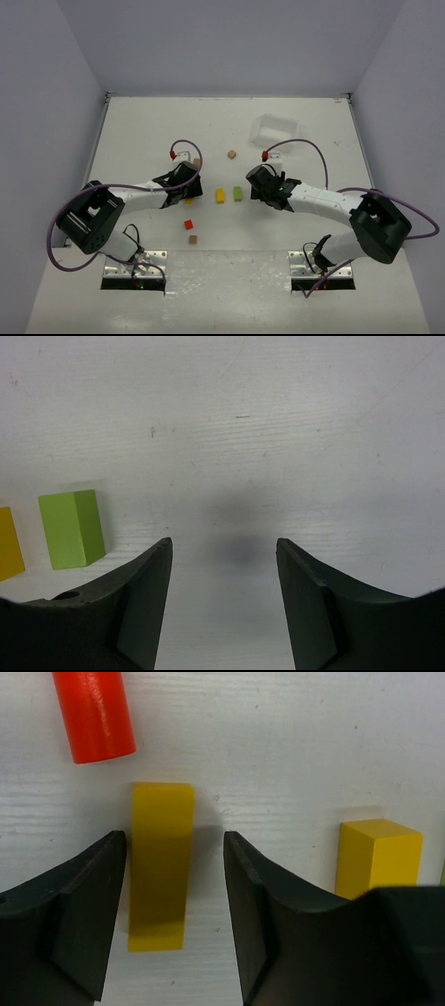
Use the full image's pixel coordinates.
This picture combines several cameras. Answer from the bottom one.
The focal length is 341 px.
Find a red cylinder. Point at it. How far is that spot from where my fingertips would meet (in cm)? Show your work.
Where the fingertips would meet: pixel (170, 855), depth ≈ 14.8 cm
Red cylinder: pixel (88, 683), depth ≈ 11.3 cm
Forward = object depth − fingertip depth = 11.3 − 14.8 = -3.5 cm
Right of the fingertips ≈ -2.6 cm
Down from the fingertips ≈ -6.3 cm
Straight-line distance = √(forward² + right² + down²) = √((-3.5)² + (-2.6)² + (-6.3)²) = 7.7 cm
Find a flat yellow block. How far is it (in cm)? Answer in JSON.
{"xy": [160, 875], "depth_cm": 14.6}
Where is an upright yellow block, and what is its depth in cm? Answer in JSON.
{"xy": [376, 854], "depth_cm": 14.8}
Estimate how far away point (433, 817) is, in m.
0.18
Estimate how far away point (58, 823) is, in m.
0.14
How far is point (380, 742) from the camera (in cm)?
16.2
